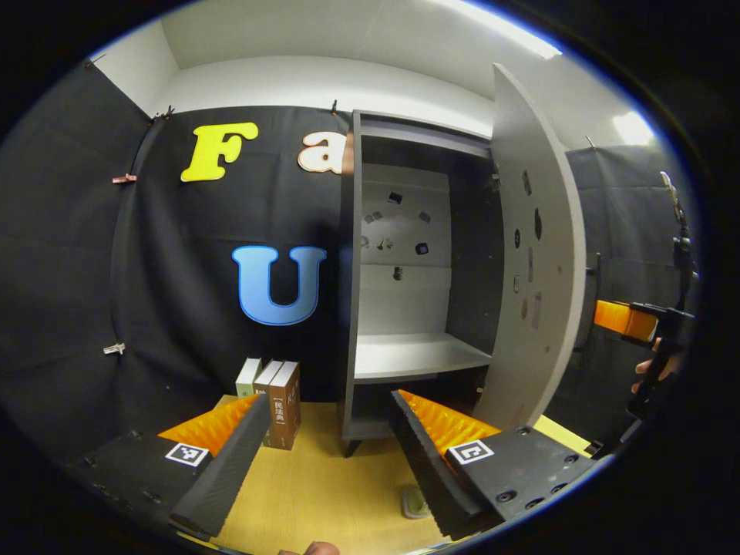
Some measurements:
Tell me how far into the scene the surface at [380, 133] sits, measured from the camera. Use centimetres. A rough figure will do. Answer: About 49cm.
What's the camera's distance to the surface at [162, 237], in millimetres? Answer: About 602mm.
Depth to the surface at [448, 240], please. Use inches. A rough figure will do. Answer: About 32in.
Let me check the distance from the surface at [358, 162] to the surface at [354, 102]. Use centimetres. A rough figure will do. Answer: About 77cm.
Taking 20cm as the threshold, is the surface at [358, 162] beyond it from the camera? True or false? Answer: True.
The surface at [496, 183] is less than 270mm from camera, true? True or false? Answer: False.
